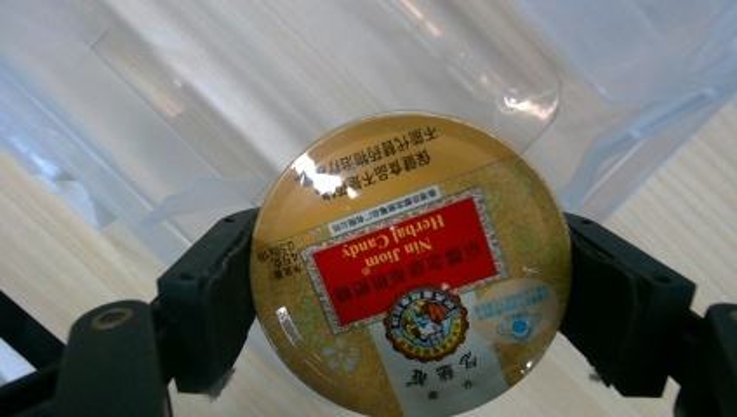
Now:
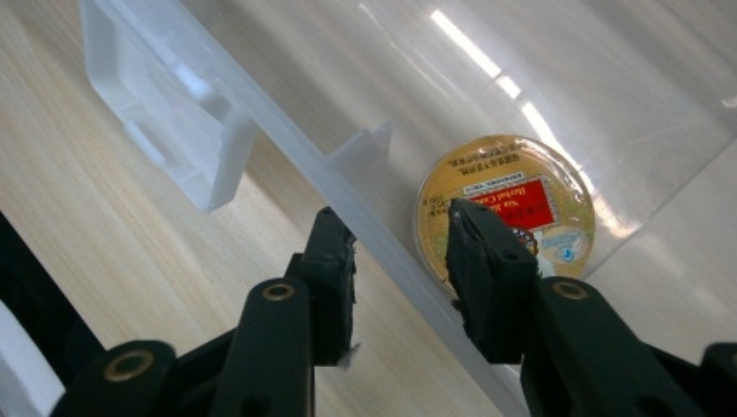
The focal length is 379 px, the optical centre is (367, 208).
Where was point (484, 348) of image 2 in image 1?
on the gripper
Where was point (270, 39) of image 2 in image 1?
[150, 59]
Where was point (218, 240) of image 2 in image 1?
[133, 241]
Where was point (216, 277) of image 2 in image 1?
[136, 271]
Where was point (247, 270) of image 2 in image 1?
[161, 263]
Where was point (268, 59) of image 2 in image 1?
[151, 79]
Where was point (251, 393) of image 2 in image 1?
on the gripper
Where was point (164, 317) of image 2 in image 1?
hidden
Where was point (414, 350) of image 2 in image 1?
hidden
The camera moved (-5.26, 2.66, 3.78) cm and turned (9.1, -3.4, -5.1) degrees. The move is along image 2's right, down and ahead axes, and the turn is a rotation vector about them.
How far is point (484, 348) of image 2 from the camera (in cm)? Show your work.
Same point in image 1: it moves with the camera, so can't triangulate
Estimated depth ≈ 8.0 cm
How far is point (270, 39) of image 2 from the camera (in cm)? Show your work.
Same point in image 1: (150, 59)
Lens distortion: small
Corrected for the turn = (150, 59) rotated by (-9.1, 3.4, 5.1) degrees = (199, 112)
Disparity in y = 112 - 39 = 73 px
Pixels from centre = 112 - 208 = -96 px
Depth = (focal length * move down - pixels from centre * move ahead) / disparity = (379 * 2.66 - (-96) * 3.78) / 73 = (1008.14 - (-362.88)) / 73 = 1371.02 / 73 = 18.8 cm
